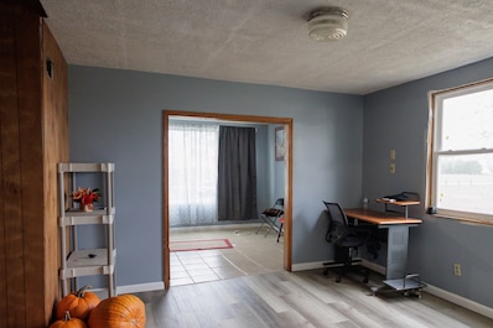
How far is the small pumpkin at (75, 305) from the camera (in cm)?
267.6
